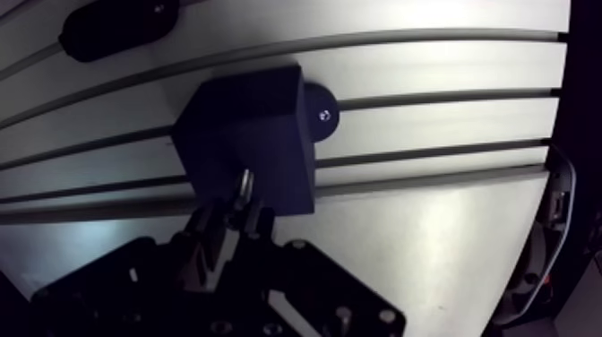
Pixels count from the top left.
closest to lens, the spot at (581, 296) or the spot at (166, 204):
spot at (166, 204)
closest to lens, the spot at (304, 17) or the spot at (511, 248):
spot at (304, 17)
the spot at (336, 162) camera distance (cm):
28.8
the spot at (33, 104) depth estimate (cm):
25.5
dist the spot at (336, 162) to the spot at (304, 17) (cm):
12.4
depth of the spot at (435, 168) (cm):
28.2
